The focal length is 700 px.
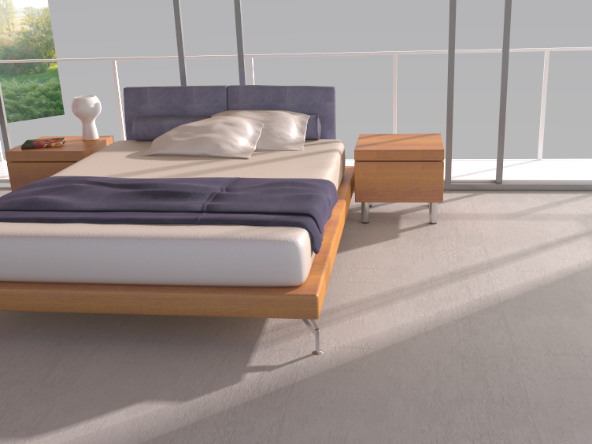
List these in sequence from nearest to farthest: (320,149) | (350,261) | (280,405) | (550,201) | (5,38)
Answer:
(280,405), (350,261), (320,149), (550,201), (5,38)

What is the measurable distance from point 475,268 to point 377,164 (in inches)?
43.0

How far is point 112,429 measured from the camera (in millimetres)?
2844

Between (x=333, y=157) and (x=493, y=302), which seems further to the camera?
(x=333, y=157)

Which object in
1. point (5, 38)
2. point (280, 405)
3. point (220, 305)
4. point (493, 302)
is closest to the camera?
point (280, 405)

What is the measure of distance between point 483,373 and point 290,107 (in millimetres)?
2882

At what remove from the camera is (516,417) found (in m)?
2.78

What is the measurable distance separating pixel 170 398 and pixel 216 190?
1.31 metres

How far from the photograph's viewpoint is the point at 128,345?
351 centimetres

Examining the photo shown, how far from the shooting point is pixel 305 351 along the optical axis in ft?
11.1

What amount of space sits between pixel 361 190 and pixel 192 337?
1.92m

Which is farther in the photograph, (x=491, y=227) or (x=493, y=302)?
(x=491, y=227)

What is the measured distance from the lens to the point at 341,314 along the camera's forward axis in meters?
3.73

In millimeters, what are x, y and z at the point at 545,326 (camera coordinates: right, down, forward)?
(1264, 527, 3495)

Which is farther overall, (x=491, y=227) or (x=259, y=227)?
(x=491, y=227)

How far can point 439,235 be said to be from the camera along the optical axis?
4815 millimetres

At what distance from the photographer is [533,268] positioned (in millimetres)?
4192

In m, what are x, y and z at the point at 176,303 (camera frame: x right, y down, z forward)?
(-0.57, 0.39, 3.37)

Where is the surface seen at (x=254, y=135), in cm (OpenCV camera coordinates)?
(-30, -62, 501)

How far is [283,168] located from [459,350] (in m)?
1.74

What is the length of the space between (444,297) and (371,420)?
124 centimetres

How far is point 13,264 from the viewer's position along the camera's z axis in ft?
11.4

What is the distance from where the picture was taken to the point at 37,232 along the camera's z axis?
3.47m
